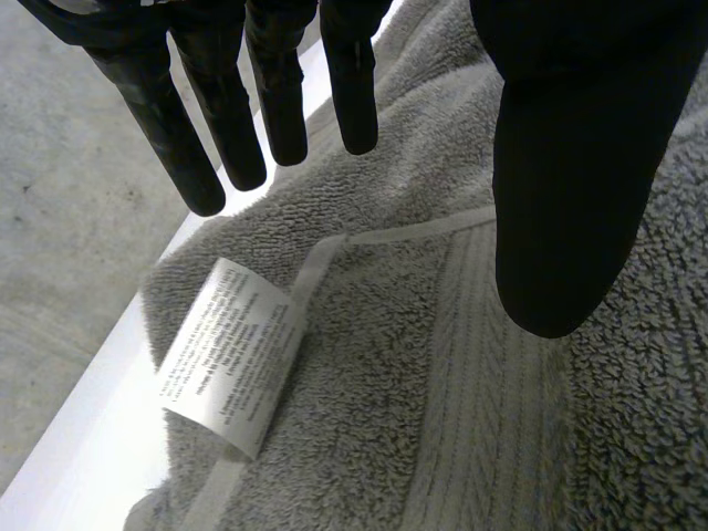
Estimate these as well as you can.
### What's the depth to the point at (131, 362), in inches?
15.9 in or so.

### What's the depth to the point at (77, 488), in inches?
12.3 in or so.

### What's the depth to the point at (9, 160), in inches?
19.7 in or so.

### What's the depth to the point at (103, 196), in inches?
22.3 in or so.

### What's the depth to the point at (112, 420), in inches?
13.6 in or so.

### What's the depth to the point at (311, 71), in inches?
25.5 in or so.

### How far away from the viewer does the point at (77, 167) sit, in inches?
21.8 in.

